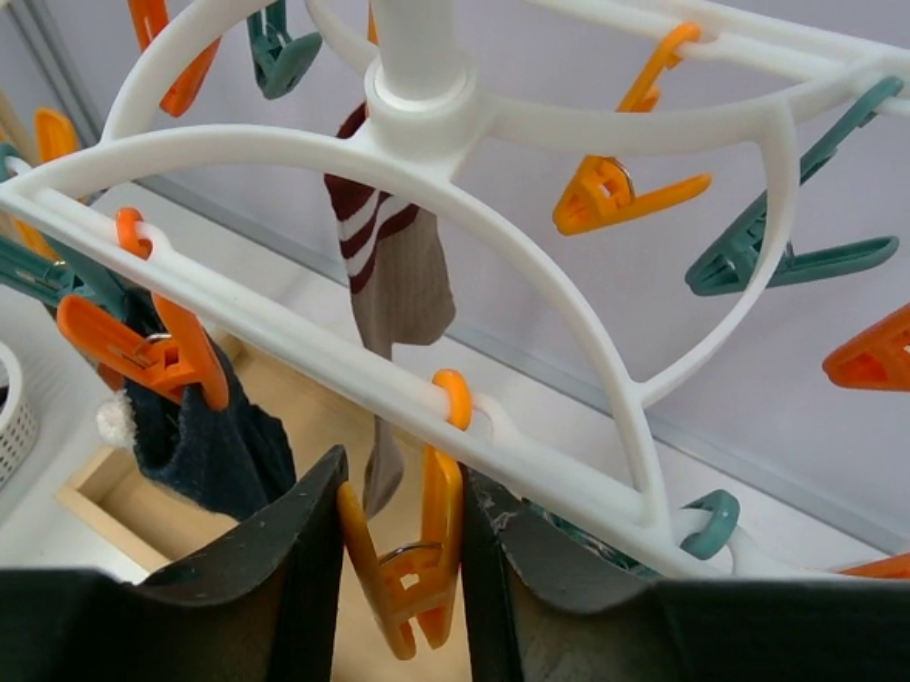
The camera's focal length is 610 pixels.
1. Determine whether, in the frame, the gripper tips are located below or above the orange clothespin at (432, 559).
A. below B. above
B
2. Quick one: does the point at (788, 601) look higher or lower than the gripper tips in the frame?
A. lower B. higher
A
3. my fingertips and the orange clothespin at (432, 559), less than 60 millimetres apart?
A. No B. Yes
B
